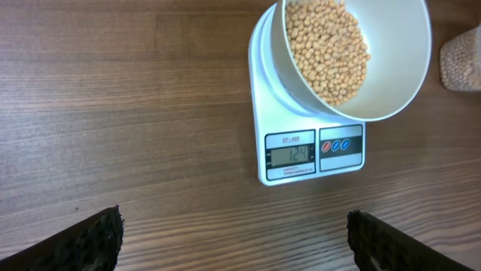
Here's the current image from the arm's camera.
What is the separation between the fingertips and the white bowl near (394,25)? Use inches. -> About 11.2 inches straight-line.
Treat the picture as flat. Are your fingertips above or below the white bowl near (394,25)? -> The fingertips appear below the white bowl near (394,25) in the picture.
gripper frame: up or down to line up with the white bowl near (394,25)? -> Move up.
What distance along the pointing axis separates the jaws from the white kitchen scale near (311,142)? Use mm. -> Approx. 191 millimeters.
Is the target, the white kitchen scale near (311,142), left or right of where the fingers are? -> right
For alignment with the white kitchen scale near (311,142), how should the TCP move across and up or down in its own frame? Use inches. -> Go 3.4 inches right and 2.5 inches down.
